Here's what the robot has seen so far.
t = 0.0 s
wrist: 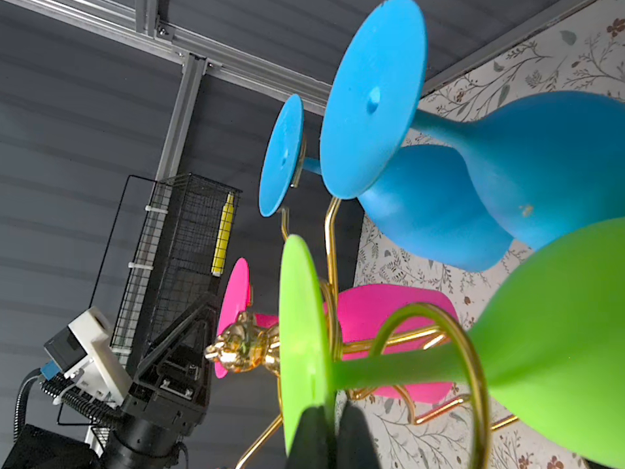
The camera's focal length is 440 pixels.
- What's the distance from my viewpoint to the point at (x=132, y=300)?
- The point at (x=132, y=300) sits about 73.8 centimetres away.
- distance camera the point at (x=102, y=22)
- It's about 74.2 centimetres away.
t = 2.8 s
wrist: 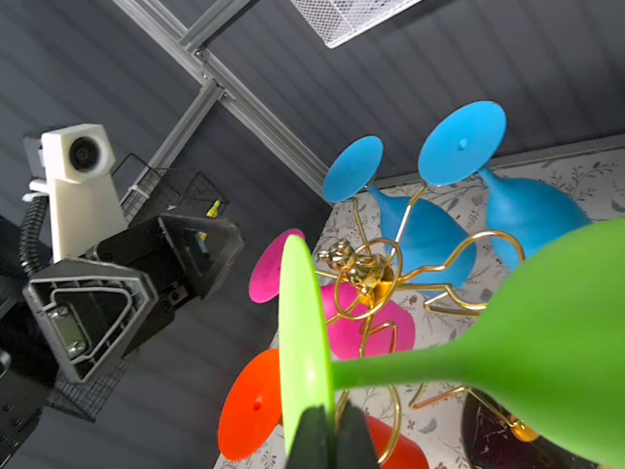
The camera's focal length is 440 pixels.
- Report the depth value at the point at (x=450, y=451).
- Close to 54.1 centimetres.
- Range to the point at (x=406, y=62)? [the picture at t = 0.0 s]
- Roughly 14.2 centimetres from the viewpoint.
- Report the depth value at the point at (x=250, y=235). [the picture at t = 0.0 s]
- Its depth is about 83.2 centimetres.
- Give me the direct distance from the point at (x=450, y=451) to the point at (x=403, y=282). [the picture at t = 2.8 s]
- The distance is about 31.2 centimetres.
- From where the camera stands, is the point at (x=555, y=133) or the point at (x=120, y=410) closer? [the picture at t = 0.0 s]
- Closer: the point at (x=555, y=133)
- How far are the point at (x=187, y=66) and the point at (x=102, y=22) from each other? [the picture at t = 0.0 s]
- I'd say 15.2 centimetres.
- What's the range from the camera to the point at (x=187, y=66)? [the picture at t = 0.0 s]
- The point at (x=187, y=66) sits about 77.8 centimetres away.
